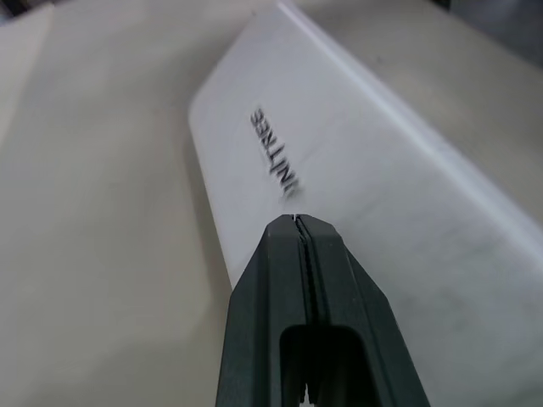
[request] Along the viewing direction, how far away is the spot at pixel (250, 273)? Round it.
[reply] 7 cm
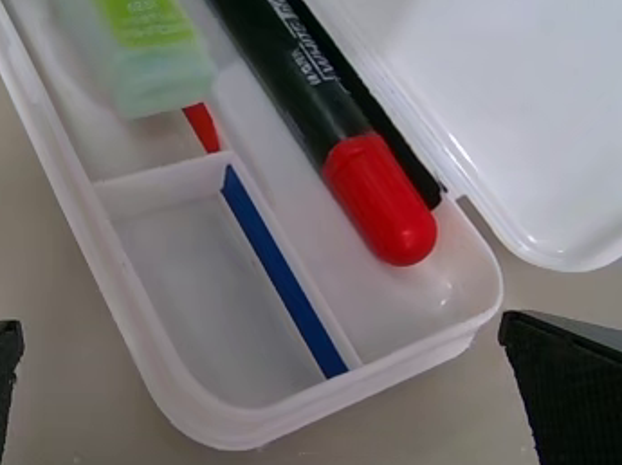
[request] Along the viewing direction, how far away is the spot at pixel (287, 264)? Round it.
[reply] 16 cm
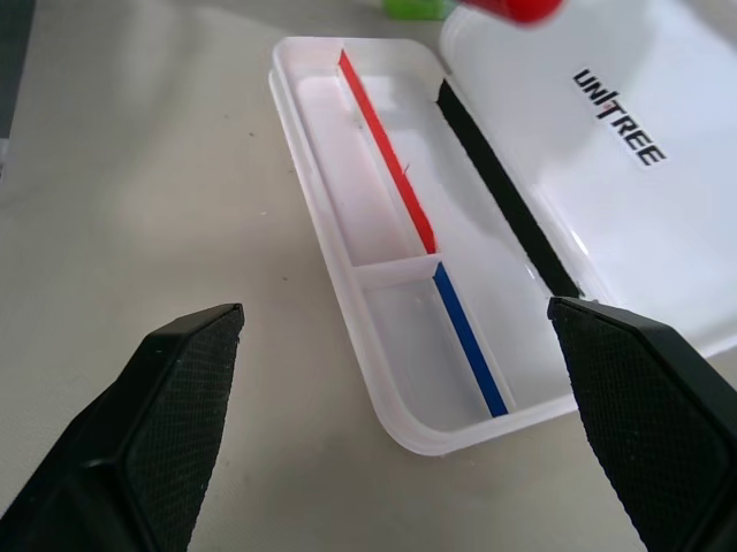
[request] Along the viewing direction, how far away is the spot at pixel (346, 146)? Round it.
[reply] 20 cm
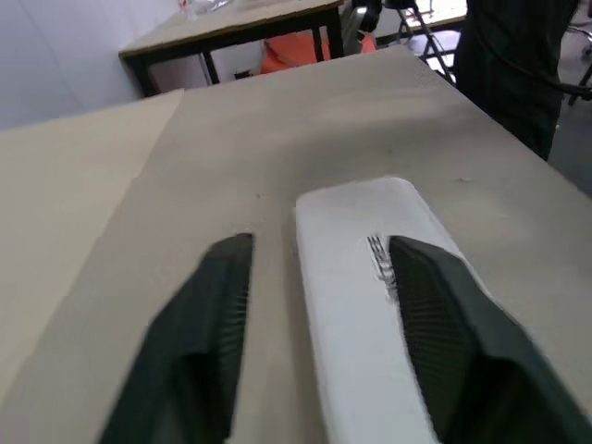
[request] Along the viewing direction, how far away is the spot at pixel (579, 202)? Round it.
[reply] 23 cm
